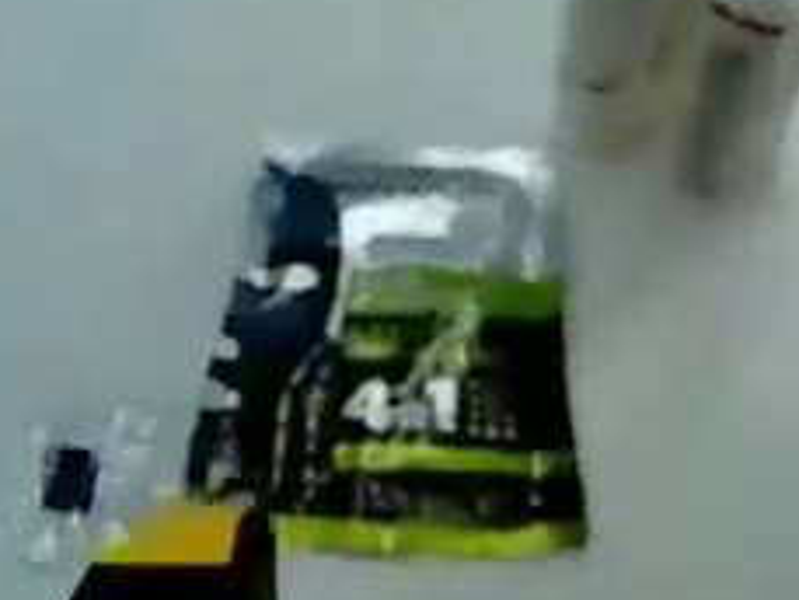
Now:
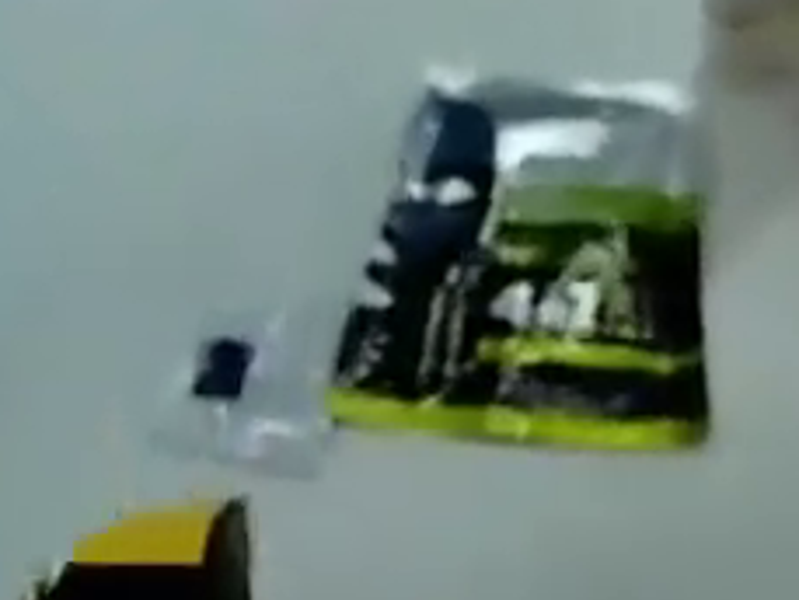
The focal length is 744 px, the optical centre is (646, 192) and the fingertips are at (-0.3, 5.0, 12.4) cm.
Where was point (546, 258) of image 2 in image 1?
[399, 351]
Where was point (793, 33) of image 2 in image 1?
[657, 98]
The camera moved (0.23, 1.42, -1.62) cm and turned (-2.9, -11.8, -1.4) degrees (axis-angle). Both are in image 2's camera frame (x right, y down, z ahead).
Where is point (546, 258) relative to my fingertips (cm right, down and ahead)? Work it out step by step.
In image 1: (399, 351)
Lens distortion: too large to triangulate
Estimated depth ~ 24.3 cm
Right of the camera = (x - centre x) * depth / focal length = (546 - 646) * 24.3 / 744 = -3.3 cm
Down from the camera = (y - centre y) * depth / focal length = (258 - 192) * 24.3 / 744 = 2.2 cm
From the fingertips = (right, down, depth) - fingertips = (-3.3, 2.2, 24.3) - (-0.3, 5.0, 12.4) = (-3.0, -2.8, 11.9) cm
Would the fingertips close on that exact spot? no
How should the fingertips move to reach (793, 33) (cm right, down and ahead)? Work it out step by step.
In image 1: (657, 98)
Lens distortion: too large to triangulate
Estimated depth ~ 29.8 cm
Right of the camera ~ 6.1 cm
Down from the camera ~ -6.6 cm
From the fingertips = (right, down, depth) - fingertips = (6.1, -6.6, 29.8) - (-0.3, 5.0, 12.4) = (6.4, -11.6, 17.4) cm
Would the fingertips close on that exact spot? no
